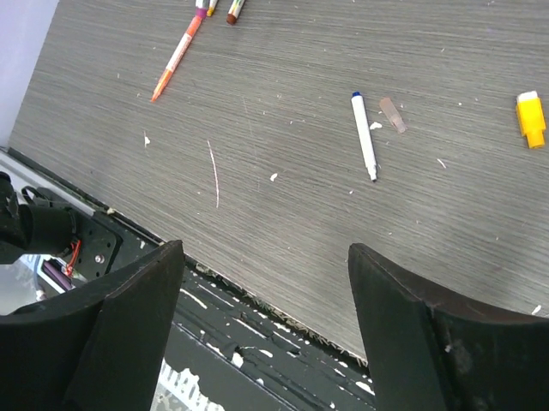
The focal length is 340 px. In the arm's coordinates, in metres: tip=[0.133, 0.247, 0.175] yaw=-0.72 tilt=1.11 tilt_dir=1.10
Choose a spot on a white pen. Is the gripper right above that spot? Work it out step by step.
White pen: pixel (357, 102)
Going straight down, the gripper lands at: (353, 259)
Gap right in the picture ≈ 0.013 m
Gap up in the picture ≈ 0.139 m
Picture right, in the arm's axes = (cos(yaw), sin(yaw)) = (cos(-0.72), sin(-0.72)) = (0.752, -0.659)
Picture up, in the arm's axes = (-sin(yaw), cos(yaw)) = (0.659, 0.752)
Move = gap right × picture right + gap up × picture up = 0.013 × (0.752, -0.659) + 0.139 × (0.659, 0.752) = (0.101, 0.096) m
New position = tip + move = (0.133, 0.247) + (0.101, 0.096) = (0.234, 0.343) m
Distance to move = √(0.101² + 0.096²) = 0.139 m
Lined up (within 0.02 m)? 0.139 ≥ 0.02, so no
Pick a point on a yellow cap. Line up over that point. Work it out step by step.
Yellow cap: pixel (528, 103)
Going straight down, the gripper lands at: (353, 259)
Gap right in the picture ≈ 0.135 m
Gap up in the picture ≈ 0.109 m
Picture right, in the arm's axes = (cos(yaw), sin(yaw)) = (cos(-0.72), sin(-0.72)) = (0.752, -0.659)
Picture up, in the arm's axes = (-sin(yaw), cos(yaw)) = (0.659, 0.752)
Move = gap right × picture right + gap up × picture up = 0.135 × (0.752, -0.659) + 0.109 × (0.659, 0.752) = (0.173, -0.007) m
New position = tip + move = (0.133, 0.247) + (0.173, -0.007) = (0.306, 0.240) m
Distance to move = √(0.173² + (-0.007)²) = 0.173 m
Lined up before the move (within 0.02 m)? 0.173 ≥ 0.02, so no
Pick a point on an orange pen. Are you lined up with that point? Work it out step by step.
Orange pen: pixel (191, 30)
Going straight down, the gripper lands at: (353, 259)
Gap right in the picture ≈ -0.179 m
Gap up in the picture ≈ 0.278 m
Picture right, in the arm's axes = (cos(yaw), sin(yaw)) = (cos(-0.72), sin(-0.72)) = (0.752, -0.659)
Picture up, in the arm's axes = (-sin(yaw), cos(yaw)) = (0.659, 0.752)
Move = gap right × picture right + gap up × picture up = -0.179 × (0.752, -0.659) + 0.278 × (0.659, 0.752) = (0.049, 0.327) m
New position = tip + move = (0.133, 0.247) + (0.049, 0.327) = (0.182, 0.574) m
Distance to move = √(0.049² + 0.327²) = 0.331 m
Lined up (within 0.02 m)? 0.331 ≥ 0.02, so no
